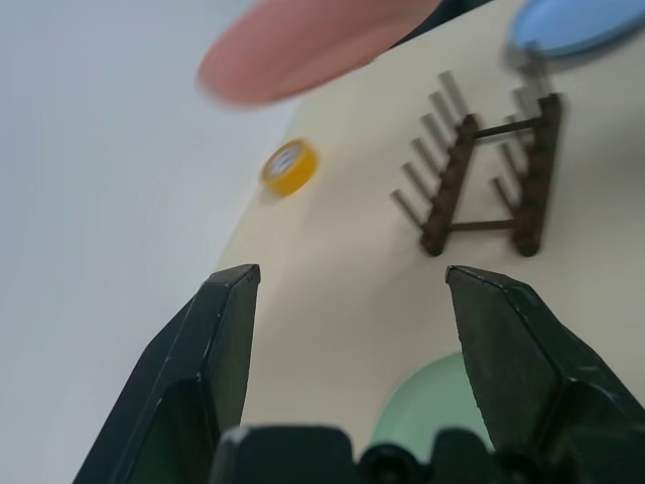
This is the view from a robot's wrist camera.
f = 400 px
What's the 3D distance the point at (261, 174) to the point at (513, 291) in centimetres? Return JSON.

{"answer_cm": 69}

What's the 3D distance the point at (294, 243) to the point at (501, 61) in centimetres? Return JSON.

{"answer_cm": 38}

What's the 3D distance the point at (281, 198) to the point at (298, 208) in centimetres? Return JSON.

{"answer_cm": 7}

So how far away from us is the point at (621, 24) in this picture in centimetres? Return JSON.

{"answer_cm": 42}

Give the depth of the point at (513, 291) relative to the camera. Measure in centimetres. Return JSON.

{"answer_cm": 8}

Give me the depth of the point at (281, 198). Measure in centimetres. Return JSON.

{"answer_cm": 70}

Range to the point at (261, 174) in centimetres? Return JSON.

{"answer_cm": 73}

Does the gap between the lens and the point at (298, 208) exceed 50 centimetres? Return JSON.

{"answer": true}

